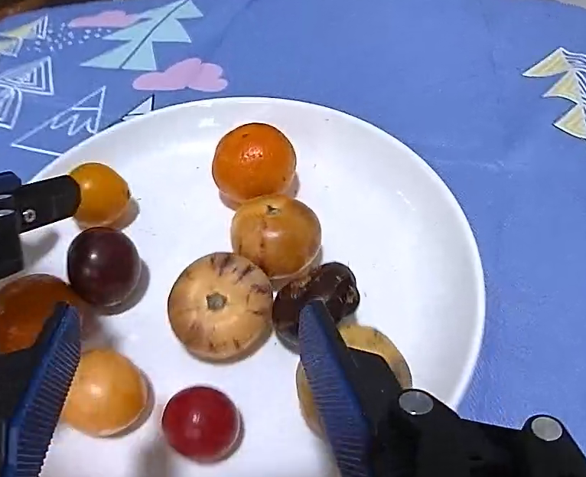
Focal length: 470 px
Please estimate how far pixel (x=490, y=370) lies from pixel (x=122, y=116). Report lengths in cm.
32 centimeters
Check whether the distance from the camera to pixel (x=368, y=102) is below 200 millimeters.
no
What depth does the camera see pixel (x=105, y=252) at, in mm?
208 millimeters
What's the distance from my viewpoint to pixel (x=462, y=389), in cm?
17 centimeters
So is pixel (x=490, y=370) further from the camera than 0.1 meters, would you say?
yes
